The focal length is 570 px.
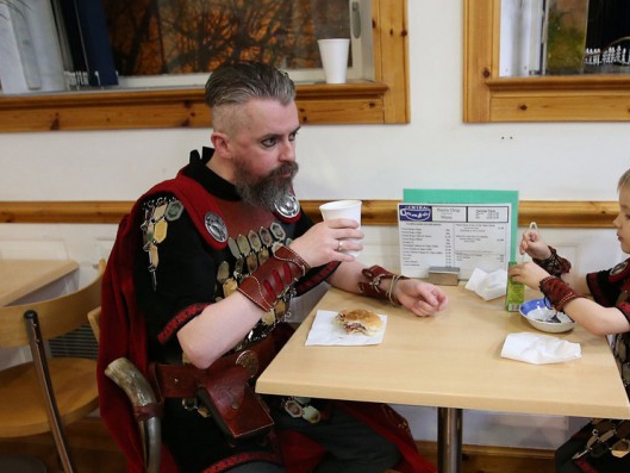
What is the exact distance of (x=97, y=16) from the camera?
6.91 ft

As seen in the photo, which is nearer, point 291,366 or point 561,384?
point 561,384

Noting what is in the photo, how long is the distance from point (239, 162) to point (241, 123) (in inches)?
3.7

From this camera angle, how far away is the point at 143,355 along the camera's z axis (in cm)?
139

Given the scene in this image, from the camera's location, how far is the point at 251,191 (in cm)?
138

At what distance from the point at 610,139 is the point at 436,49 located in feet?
1.81

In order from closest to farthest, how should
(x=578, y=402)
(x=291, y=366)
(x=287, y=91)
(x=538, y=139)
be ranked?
1. (x=578, y=402)
2. (x=291, y=366)
3. (x=287, y=91)
4. (x=538, y=139)

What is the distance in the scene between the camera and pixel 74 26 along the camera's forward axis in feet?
7.10

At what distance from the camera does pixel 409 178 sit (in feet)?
5.66

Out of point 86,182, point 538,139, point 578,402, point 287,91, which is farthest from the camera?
point 86,182

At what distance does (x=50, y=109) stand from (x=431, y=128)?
1207 mm

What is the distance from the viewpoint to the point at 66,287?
2.21 meters

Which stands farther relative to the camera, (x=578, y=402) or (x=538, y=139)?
(x=538, y=139)

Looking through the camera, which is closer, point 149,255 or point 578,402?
point 578,402

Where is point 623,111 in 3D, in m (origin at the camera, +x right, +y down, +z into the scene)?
(0.85, -0.35, 1.49)

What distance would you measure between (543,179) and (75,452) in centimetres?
200

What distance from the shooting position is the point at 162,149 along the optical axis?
1951mm

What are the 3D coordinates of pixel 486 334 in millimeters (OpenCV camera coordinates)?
(378, 214, 1193)

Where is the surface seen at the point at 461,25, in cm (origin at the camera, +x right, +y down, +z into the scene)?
(41, -57, 157)

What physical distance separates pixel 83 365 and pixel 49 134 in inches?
29.9

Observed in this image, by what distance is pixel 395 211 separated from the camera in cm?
172

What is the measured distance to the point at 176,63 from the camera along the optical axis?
2.12 m

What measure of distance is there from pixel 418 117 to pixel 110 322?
980 millimetres
